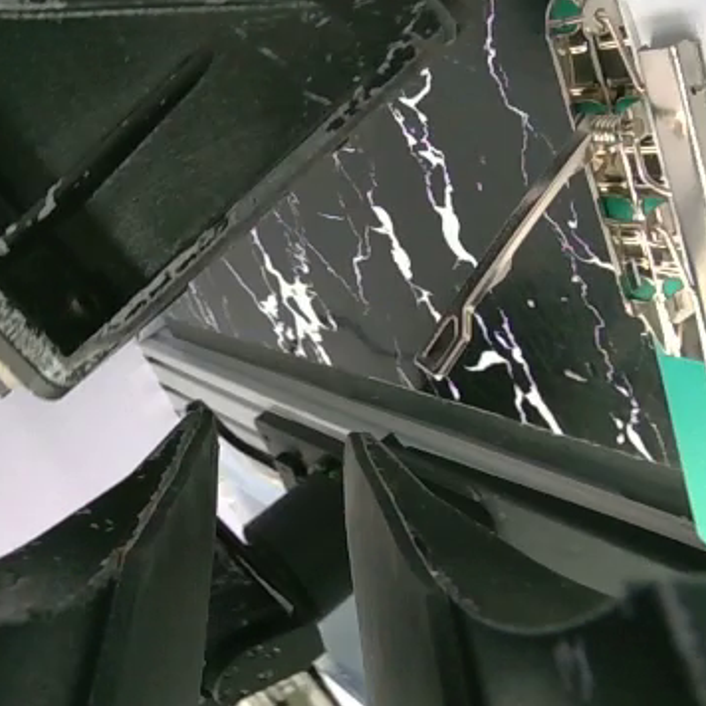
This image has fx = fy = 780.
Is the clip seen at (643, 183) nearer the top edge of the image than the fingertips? Yes
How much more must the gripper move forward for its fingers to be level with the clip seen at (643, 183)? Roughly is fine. 0.05 m
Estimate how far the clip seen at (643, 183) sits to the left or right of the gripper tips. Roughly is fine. Right by 0.08 m
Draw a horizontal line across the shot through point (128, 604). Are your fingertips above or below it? Above
